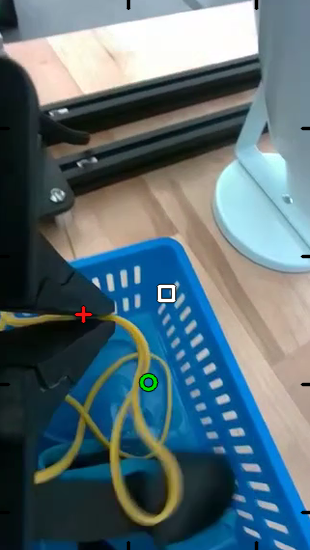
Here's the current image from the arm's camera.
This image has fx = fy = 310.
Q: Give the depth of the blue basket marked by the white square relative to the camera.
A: 0.165 m
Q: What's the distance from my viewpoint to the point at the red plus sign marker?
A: 0.080 m
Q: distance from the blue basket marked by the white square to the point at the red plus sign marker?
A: 0.088 m
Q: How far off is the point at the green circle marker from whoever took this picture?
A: 0.172 m
